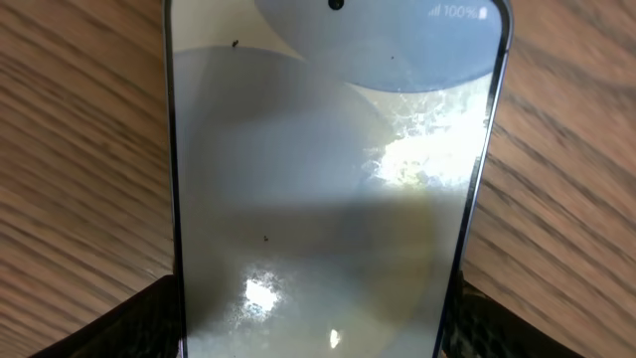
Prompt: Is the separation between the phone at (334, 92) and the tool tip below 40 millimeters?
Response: no

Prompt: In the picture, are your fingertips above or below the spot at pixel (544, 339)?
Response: above

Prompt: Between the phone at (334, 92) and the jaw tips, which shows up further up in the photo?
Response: the phone at (334, 92)

